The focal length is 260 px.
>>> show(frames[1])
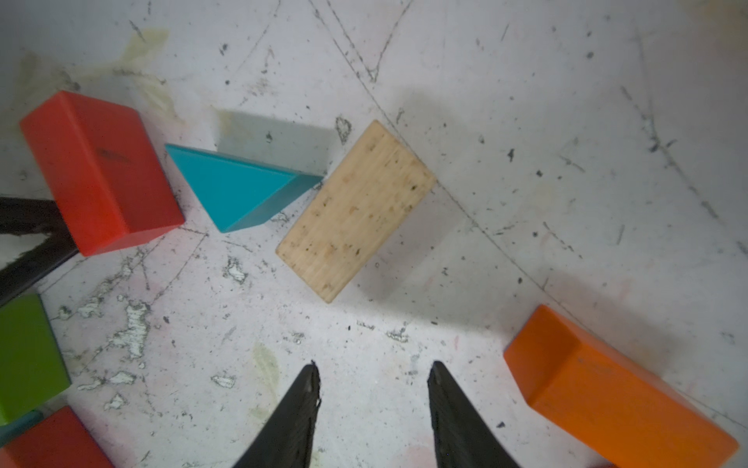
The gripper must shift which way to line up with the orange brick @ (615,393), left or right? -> right
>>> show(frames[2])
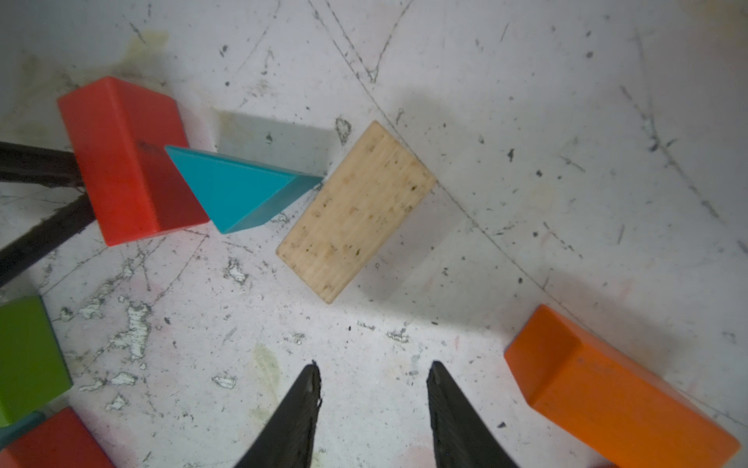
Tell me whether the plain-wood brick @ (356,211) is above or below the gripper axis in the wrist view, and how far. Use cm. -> up: 5.1 cm
